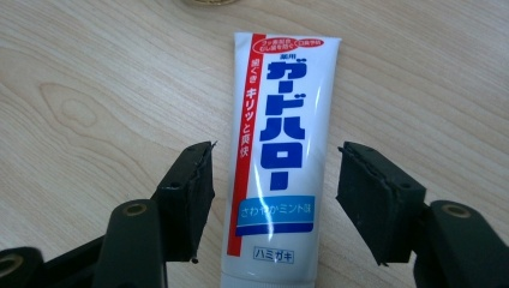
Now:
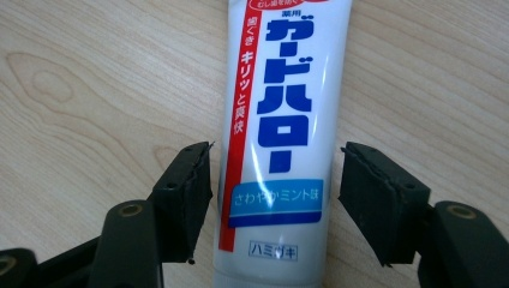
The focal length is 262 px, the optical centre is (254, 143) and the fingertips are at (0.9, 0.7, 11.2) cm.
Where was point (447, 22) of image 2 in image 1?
[418, 64]
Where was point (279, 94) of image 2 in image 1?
[278, 124]
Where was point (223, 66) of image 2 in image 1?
[230, 98]
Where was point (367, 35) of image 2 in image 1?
[352, 73]
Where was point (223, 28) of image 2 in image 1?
[230, 65]
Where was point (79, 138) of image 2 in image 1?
[102, 159]
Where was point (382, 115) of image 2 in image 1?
[366, 141]
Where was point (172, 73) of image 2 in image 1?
[184, 103]
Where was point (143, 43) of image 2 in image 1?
[160, 77]
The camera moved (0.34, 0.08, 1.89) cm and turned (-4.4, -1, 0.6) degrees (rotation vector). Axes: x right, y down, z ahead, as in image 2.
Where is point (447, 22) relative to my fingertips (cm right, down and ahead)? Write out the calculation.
Same point in image 1: (418, 64)
Lens distortion: small
With the camera's turn undone = (418, 64) rotated by (4.4, 1, -0.6) degrees = (428, 39)
Shift in x = 428 - 447 = -19 px
Pixels from centre = 428 - 254 = 174 px
Depth = (focal length * move right - pixels from centre * move ahead) / shift = (262 * 0.34 - 174 * 1.89) / (-19) = (89.08 - 328.86) / (-19) = -239.78 / (-19) = 12.6 cm
Right of the camera = (x - centre x) * depth / focal length = (447 - 254) * 12.6 / 262 = 9.3 cm
Down from the camera = (y - centre y) * depth / focal length = (22 - 143) * 12.6 / 262 = -5.8 cm
Offset = (right, down, depth) - fingertips = (9.3, -5.8, 12.6) - (0.9, 0.7, 11.2) = (8.4, -6.5, 1.4) cm
Between the fingers? no
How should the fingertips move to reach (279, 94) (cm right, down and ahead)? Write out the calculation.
Same point in image 1: (278, 124)
Lens distortion: small
With the camera's turn undone = (278, 124) rotated by (4.4, 1, -0.6) degrees = (283, 103)
Shift in y = 103 - 94 = 9 px, too small to triangulate
Estimated depth ~ 9.7 cm
Right of the camera = (x - centre x) * depth / focal length = (279 - 254) * 9.7 / 262 = 0.9 cm
Down from the camera = (y - centre y) * depth / focal length = (94 - 143) * 9.7 / 262 = -1.8 cm
Offset = (right, down, depth) - fingertips = (0.9, -1.8, 9.7) - (0.9, 0.7, 11.2) = (0.0, -2.5, -1.5) cm
Between the fingers? no
